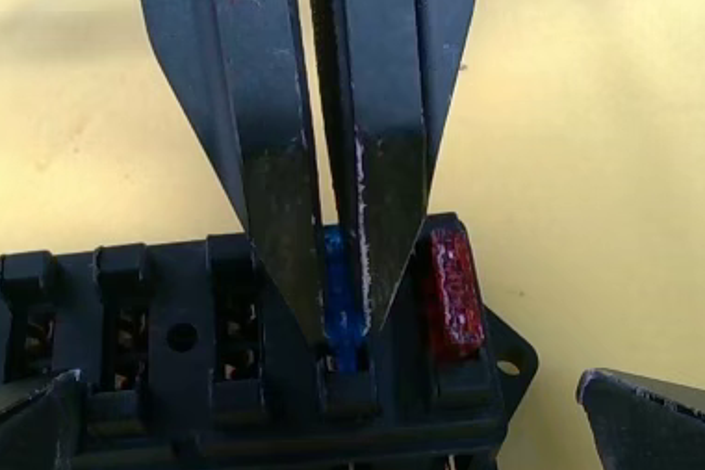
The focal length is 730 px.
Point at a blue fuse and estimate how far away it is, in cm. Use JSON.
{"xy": [342, 311], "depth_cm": 9.6}
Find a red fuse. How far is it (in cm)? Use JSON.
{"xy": [453, 287], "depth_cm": 10.2}
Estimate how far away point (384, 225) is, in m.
0.09
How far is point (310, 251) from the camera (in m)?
0.09
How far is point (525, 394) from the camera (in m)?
0.12
